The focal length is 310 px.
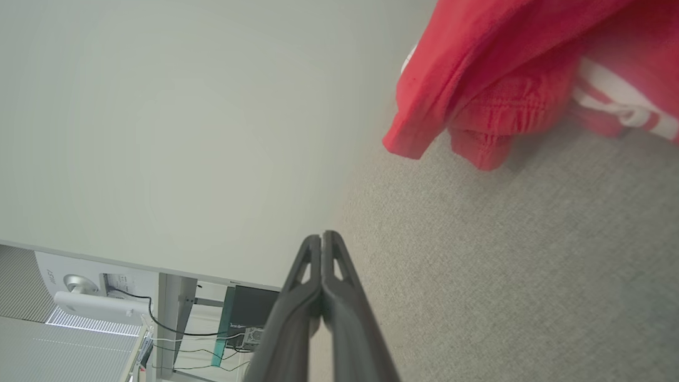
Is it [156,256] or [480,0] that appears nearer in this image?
[480,0]

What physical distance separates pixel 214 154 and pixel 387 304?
2.199 ft

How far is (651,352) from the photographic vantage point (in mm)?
112

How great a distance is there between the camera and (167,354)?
131.6cm

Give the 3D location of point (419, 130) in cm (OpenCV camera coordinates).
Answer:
(3.8, -2.9, 15.4)

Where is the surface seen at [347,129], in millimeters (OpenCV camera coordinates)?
(19, -155, 802)

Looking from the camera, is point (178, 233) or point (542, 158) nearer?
point (542, 158)

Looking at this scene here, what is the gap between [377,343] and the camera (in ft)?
0.21

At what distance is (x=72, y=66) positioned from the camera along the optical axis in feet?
2.10

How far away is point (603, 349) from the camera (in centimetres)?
12.4

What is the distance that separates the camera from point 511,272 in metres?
0.17

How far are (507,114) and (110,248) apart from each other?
43.85 inches

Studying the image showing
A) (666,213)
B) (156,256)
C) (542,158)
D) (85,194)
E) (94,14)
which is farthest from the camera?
(156,256)

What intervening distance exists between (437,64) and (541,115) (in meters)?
0.05

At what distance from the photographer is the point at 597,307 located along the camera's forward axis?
5.11 inches

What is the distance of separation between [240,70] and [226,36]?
7.1 cm

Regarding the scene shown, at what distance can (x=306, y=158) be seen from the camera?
32.70 inches

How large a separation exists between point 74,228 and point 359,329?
111.5cm

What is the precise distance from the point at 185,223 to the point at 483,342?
2.966ft

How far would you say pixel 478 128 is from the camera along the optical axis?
0.514 feet

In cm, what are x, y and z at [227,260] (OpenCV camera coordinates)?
(-37.4, 23.3, 99.3)

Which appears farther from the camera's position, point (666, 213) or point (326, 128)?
point (326, 128)

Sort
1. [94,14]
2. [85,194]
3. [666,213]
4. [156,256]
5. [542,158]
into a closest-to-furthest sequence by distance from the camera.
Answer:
[666,213] < [542,158] < [94,14] < [85,194] < [156,256]
